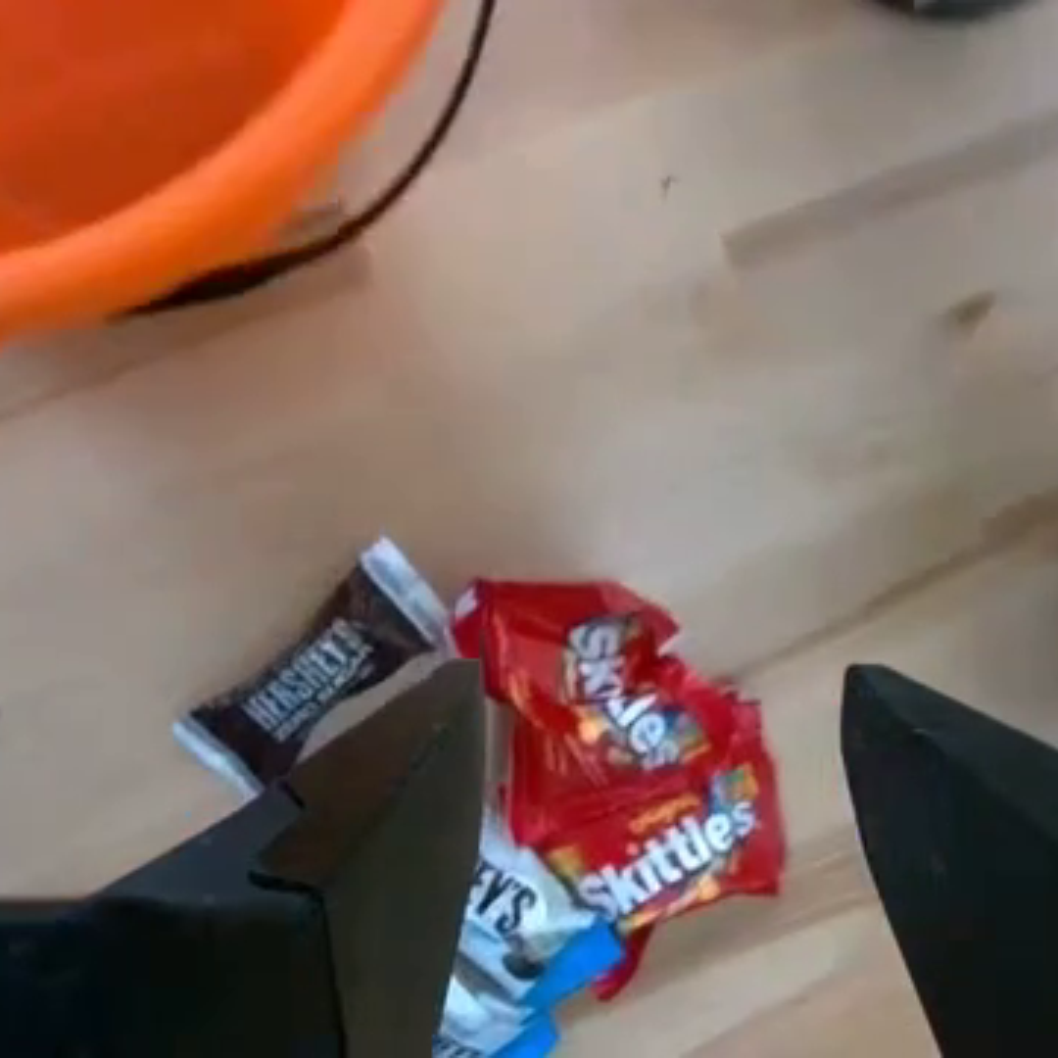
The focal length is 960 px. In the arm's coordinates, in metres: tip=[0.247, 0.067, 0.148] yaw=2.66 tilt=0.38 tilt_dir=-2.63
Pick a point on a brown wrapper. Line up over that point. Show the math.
Brown wrapper: pixel (315, 692)
Where the gripper would land: (502, 594)
Gap right in the picture ≈ -0.048 m
Gap up in the picture ≈ -0.024 m
Picture right, in the arm's axes = (cos(yaw), sin(yaw)) = (cos(2.66), sin(2.66)) = (-0.886, 0.463)
Picture up, in the arm's axes = (-sin(yaw), cos(yaw)) = (-0.463, -0.886)
Move = gap right × picture right + gap up × picture up = -0.048 × (-0.886, 0.463) + (-0.024) × (-0.463, -0.886) = (0.054, -0.001) m
Target = tip + move = (0.247, 0.067) + (0.054, -0.001) = (0.301, 0.066) m
Distance to move = √(0.054² + (-0.001)²) = 0.054 m
Already lined up (within 0.02 m)? 0.054 ≥ 0.02, so no
